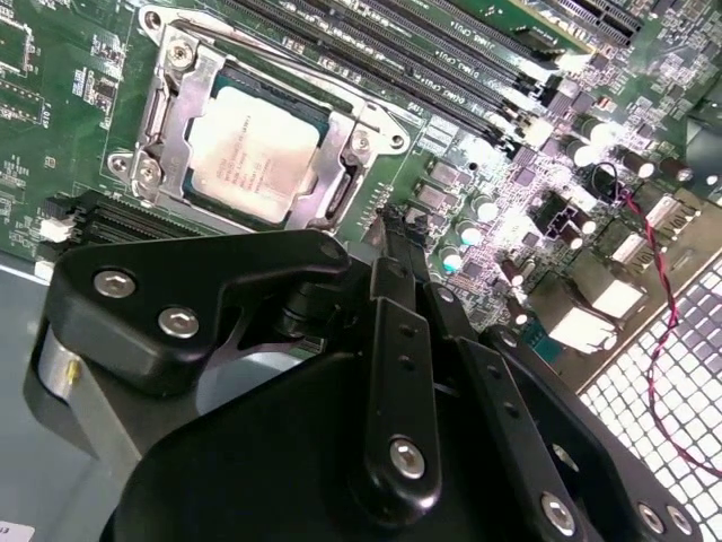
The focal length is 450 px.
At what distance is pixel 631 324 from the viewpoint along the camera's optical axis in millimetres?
180

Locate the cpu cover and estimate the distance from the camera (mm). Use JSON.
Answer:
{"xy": [344, 186], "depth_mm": 176}

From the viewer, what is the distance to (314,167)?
170 mm

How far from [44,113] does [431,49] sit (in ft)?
0.473

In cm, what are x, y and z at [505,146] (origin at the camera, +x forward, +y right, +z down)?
(16.0, 5.3, -4.4)

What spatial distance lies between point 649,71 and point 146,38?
7.05 inches

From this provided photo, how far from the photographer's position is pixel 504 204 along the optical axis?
186 mm

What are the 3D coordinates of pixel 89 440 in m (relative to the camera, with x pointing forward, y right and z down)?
(0.070, -0.043, 0.027)

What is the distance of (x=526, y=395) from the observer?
0.105 meters

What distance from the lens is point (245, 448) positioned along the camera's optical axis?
0.061m

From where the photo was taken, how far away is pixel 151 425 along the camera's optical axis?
0.065 metres

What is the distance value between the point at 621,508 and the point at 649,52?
6.06 inches

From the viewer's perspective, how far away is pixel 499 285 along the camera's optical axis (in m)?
0.205

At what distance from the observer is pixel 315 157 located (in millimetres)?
168

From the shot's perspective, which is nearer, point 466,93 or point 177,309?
point 177,309

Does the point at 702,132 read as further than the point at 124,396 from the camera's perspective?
Yes

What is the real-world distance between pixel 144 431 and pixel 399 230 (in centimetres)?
10.4
